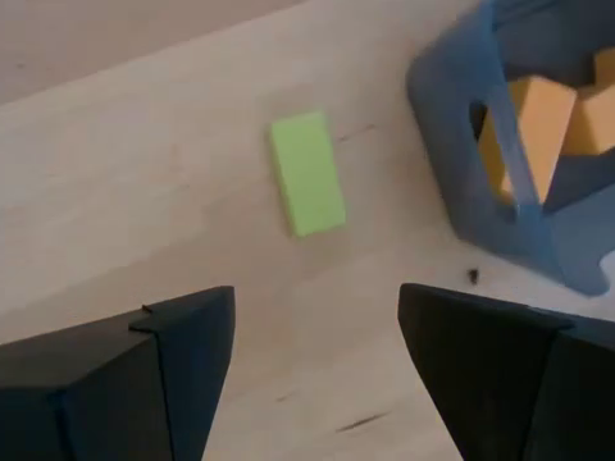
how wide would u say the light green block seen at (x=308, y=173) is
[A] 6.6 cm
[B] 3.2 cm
B

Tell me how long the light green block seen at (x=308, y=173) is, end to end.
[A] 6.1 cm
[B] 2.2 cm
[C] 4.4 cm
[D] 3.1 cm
A

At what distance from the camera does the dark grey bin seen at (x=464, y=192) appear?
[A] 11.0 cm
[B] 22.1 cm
B

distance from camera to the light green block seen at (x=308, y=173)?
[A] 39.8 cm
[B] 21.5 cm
B

